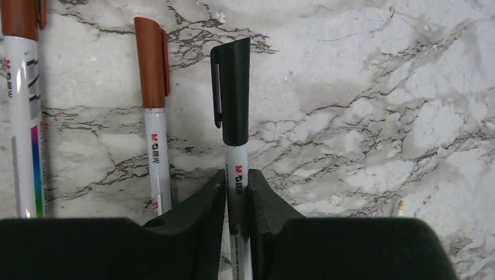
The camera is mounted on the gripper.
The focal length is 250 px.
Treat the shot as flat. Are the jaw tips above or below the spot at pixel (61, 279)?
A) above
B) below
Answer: A) above
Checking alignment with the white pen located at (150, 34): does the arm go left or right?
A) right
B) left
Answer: B) left
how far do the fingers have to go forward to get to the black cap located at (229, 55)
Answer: 5 millimetres
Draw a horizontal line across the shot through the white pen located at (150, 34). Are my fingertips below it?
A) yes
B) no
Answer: A) yes
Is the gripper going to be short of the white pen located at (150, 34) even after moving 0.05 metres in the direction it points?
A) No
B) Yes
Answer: A) No
